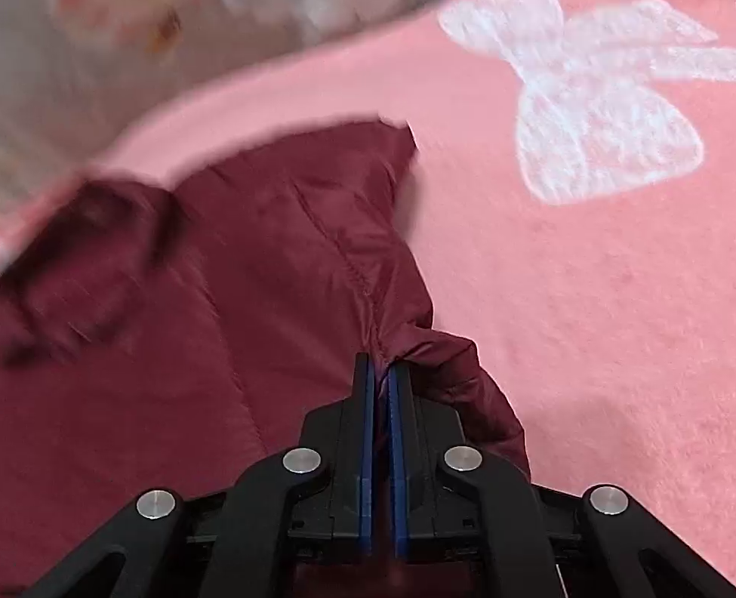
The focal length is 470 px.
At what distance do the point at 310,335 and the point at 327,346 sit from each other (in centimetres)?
1.1

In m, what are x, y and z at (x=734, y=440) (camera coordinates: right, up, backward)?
(0.120, -0.051, -0.115)

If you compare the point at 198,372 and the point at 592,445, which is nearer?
the point at 592,445

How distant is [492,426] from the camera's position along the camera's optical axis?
13.0 centimetres

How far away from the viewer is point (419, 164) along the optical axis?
25.8 centimetres

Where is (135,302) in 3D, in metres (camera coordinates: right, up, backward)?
(-0.145, -0.005, -0.267)

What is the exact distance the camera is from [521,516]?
66 mm

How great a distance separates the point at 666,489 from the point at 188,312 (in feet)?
0.769

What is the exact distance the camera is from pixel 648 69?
23.9cm

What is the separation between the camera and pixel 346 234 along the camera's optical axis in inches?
8.07

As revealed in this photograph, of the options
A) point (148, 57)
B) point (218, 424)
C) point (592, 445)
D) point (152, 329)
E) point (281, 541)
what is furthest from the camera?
point (148, 57)

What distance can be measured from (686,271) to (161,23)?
0.436 m

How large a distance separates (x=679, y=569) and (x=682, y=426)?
0.318 feet

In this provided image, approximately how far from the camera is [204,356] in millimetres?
222

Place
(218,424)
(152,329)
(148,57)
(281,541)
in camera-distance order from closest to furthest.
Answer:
(281,541) < (218,424) < (152,329) < (148,57)

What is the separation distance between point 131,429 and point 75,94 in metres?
0.354

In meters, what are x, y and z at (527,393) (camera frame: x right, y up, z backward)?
(0.057, -0.035, -0.161)

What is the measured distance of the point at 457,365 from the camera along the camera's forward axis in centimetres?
12.8

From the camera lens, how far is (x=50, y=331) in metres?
0.293

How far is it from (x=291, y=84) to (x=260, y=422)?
0.984ft

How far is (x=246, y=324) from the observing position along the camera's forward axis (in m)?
0.219

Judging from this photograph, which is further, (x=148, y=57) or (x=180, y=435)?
(x=148, y=57)

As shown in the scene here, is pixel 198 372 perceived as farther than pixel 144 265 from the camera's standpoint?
No
